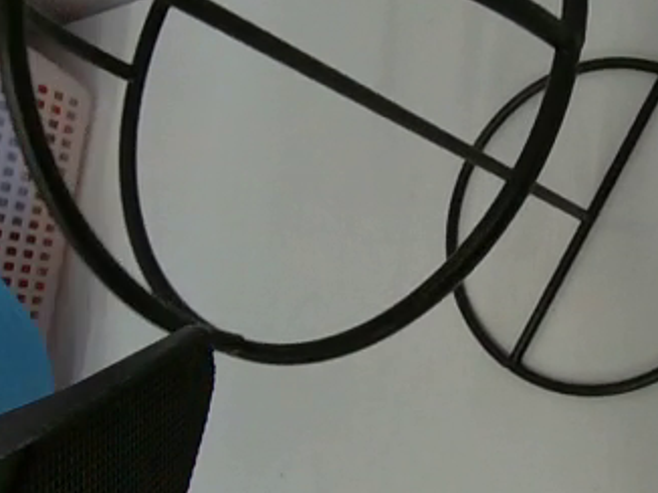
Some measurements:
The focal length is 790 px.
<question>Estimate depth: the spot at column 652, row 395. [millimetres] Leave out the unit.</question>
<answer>291</answer>
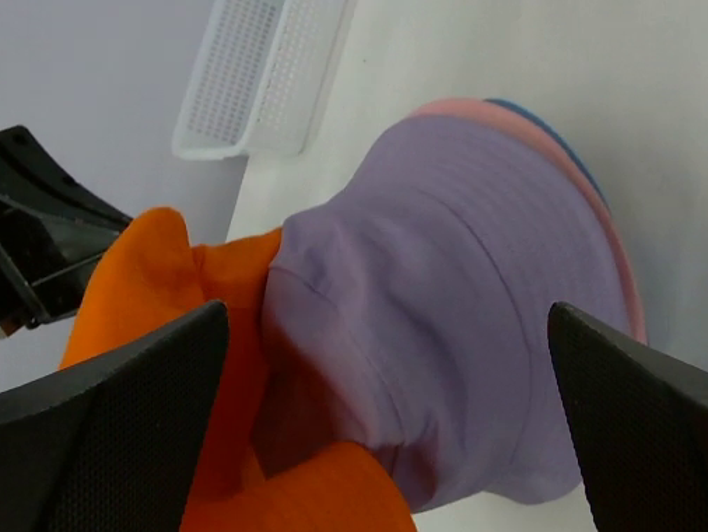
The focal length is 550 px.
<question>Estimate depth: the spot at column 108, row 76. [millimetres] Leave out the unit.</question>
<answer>823</answer>
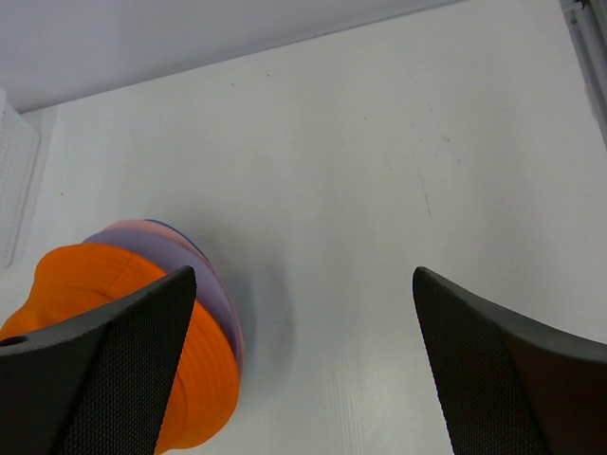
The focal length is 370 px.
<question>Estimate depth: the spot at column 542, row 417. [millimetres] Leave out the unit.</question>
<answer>68</answer>
